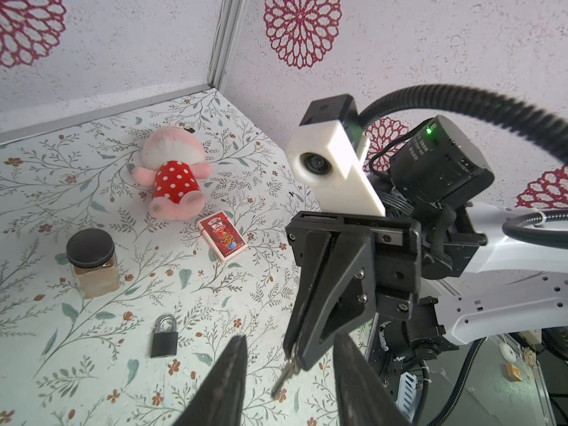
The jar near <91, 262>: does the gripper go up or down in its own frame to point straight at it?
For pointing at the jar near <91, 262>, the required vertical shift in the gripper's own frame is down.
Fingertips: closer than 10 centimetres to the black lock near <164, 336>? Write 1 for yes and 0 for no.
0
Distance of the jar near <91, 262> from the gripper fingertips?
From the end effector fingertips to the jar near <91, 262> it is 28.3 centimetres.
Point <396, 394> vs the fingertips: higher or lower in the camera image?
In the camera image, point <396, 394> appears lower than the fingertips.
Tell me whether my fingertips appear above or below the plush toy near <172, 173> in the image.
In the image, the fingertips are below the plush toy near <172, 173>.
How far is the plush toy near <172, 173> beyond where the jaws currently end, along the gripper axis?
Only counting the approach direction, the plush toy near <172, 173> is forward of the fingertip plane by 35.0 centimetres.
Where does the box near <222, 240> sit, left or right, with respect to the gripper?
The lateral correction needed for the box near <222, 240> is to the left.
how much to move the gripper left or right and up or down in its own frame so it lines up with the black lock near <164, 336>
The in-plane displacement from the gripper axis to the black lock near <164, 336> amounts to 17.6 centimetres left and 21.4 centimetres down.
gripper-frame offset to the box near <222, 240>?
Measured from the fingertips in the gripper frame, the box near <222, 240> lies 12.4 centimetres left, 16.1 centimetres down and 32.1 centimetres forward.
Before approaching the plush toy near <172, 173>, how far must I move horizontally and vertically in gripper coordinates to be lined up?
The in-plane displacement from the gripper axis to the plush toy near <172, 173> amounts to 20.5 centimetres left and 4.7 centimetres down.
